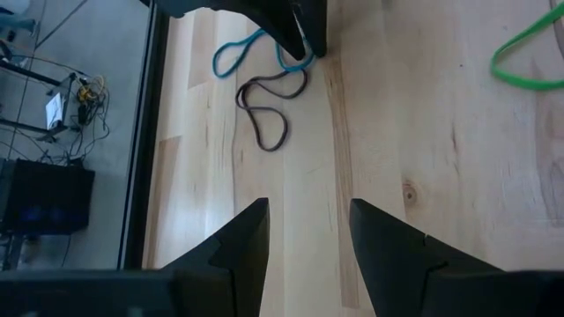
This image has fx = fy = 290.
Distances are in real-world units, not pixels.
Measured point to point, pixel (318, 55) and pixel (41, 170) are 2.605 meters apart.
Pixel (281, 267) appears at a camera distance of 0.211 meters.
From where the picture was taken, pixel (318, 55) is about 0.228 meters away.
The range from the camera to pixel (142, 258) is 0.308 meters.
